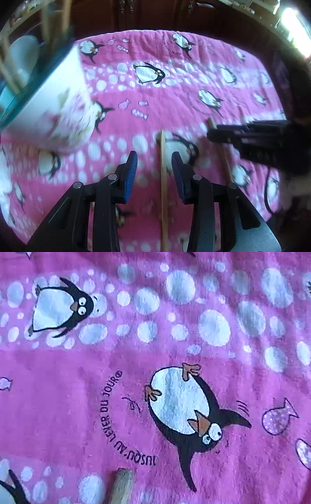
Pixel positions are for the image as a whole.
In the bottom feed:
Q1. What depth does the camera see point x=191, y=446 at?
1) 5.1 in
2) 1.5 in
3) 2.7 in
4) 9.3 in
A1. 1) 5.1 in

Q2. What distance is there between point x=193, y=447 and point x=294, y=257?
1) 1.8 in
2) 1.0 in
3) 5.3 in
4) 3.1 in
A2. 3) 5.3 in

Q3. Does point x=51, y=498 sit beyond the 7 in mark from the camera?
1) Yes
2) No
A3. 2) No

